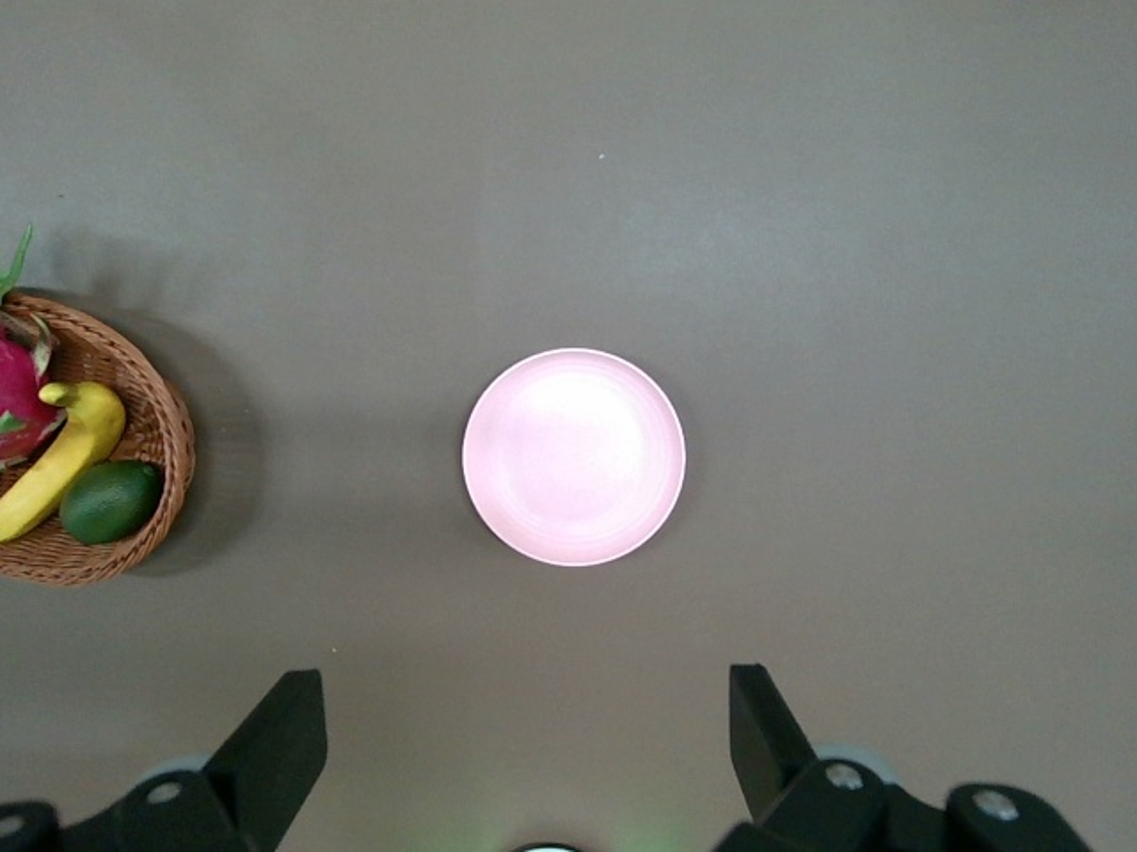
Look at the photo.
Measured across, the pink plate comes to 20 centimetres.
In this image, the depth of the basket is roughly 60 centimetres.
